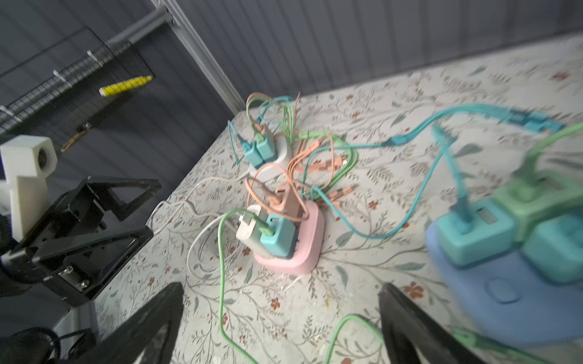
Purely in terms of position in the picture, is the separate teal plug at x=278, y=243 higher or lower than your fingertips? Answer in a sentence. In the picture, the separate teal plug at x=278, y=243 appears higher than the fingertips.
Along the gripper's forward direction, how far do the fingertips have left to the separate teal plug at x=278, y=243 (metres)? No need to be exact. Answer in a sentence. The forward offset of the separate teal plug at x=278, y=243 from the gripper's fingertips along the approach axis is 0.12m.
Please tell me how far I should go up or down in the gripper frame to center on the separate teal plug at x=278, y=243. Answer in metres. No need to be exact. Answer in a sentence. The up/down offset of the separate teal plug at x=278, y=243 from the tool axis, in the gripper's own frame, is 0.09m down.
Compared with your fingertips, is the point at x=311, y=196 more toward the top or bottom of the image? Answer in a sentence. The point at x=311, y=196 is closer to the top edge than the fingertips.
